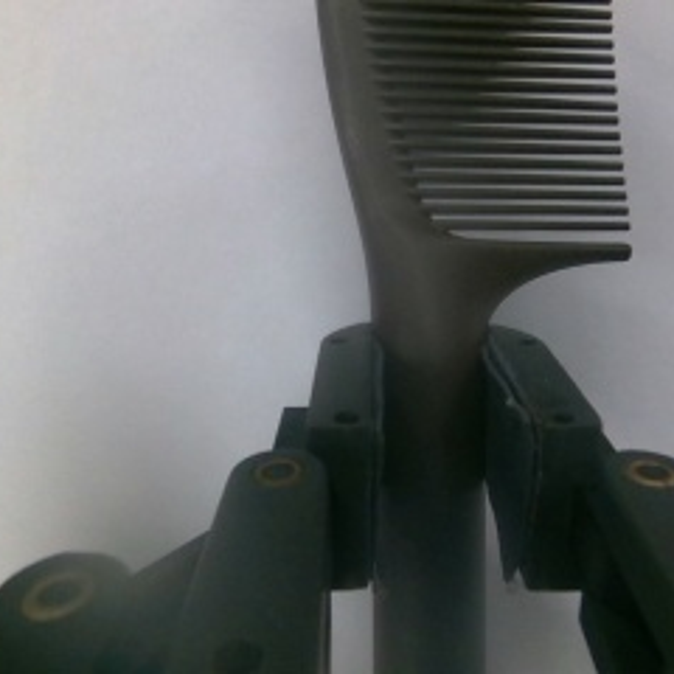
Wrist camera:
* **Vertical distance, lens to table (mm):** 143
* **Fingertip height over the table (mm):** 34
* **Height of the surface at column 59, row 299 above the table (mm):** 0
